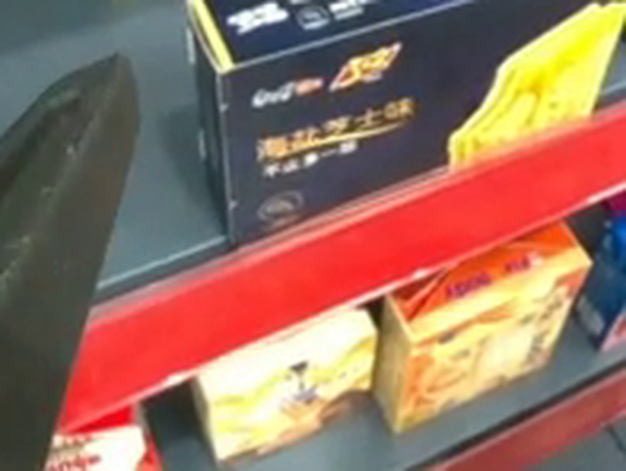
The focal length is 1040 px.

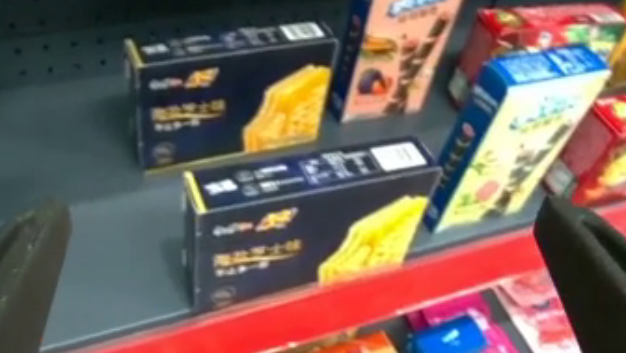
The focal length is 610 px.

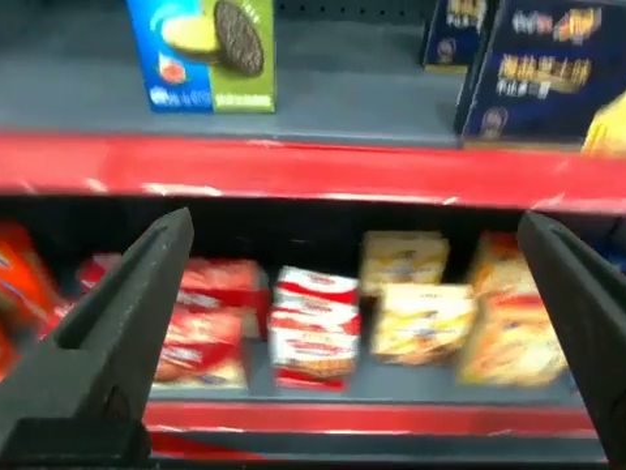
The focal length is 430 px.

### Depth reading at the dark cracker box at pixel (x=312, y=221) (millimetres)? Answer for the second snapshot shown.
388mm

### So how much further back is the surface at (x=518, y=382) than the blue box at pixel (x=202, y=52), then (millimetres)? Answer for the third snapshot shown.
365mm

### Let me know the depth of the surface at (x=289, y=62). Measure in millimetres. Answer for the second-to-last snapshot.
510mm

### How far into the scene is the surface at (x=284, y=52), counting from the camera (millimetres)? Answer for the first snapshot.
327mm

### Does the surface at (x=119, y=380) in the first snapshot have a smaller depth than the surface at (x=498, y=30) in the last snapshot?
no

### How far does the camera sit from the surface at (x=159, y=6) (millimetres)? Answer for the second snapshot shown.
609mm

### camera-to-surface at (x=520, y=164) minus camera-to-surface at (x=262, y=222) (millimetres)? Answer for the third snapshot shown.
-415mm

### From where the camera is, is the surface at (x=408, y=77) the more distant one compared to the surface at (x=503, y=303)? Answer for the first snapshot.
no

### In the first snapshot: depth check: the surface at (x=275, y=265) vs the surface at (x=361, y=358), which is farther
the surface at (x=361, y=358)

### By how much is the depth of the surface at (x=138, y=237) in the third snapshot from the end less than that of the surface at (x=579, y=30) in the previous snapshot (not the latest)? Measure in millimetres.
180mm

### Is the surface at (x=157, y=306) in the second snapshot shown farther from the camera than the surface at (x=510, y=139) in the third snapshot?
yes

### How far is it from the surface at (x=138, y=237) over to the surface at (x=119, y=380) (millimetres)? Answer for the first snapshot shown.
55mm

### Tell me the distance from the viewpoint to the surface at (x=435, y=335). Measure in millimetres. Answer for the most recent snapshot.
631mm

